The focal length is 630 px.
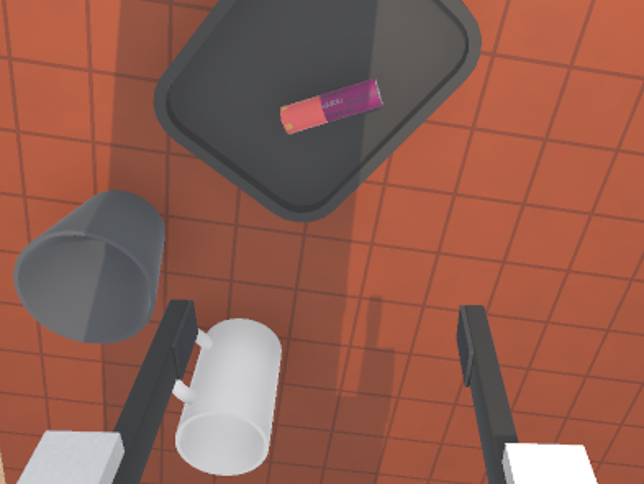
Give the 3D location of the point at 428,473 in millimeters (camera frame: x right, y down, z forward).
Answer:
(103, 222, 616)

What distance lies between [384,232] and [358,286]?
54 mm

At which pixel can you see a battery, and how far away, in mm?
[331,105], 399 mm

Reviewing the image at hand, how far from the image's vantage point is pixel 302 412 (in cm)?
57.8

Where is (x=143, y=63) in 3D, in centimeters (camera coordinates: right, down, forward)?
(-11.6, -11.6, 41.0)

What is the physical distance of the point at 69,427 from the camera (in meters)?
0.598

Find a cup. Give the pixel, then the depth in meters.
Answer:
(92,271), 0.474 meters

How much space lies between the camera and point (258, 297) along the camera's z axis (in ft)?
1.673

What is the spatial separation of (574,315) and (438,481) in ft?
0.741

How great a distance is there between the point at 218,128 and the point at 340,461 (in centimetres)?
35.0

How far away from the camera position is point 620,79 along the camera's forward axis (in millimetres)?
404

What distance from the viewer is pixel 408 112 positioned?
41.8 cm

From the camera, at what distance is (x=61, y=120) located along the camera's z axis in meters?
0.434

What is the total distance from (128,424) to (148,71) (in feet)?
1.040

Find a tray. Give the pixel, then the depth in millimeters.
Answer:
(310, 43), 396 millimeters

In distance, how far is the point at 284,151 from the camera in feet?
1.434

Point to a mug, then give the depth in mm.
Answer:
[233, 389], 457 mm

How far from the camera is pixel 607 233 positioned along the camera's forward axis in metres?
0.467
